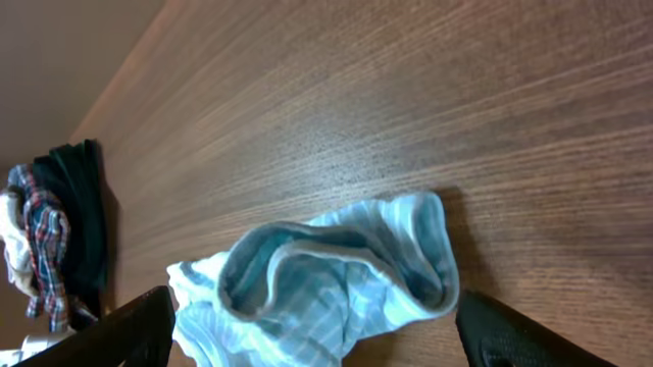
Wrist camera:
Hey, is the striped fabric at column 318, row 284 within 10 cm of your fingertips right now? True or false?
true

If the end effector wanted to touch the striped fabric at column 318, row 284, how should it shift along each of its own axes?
left: 0.3 cm, down: 4.5 cm and forward: 5.8 cm

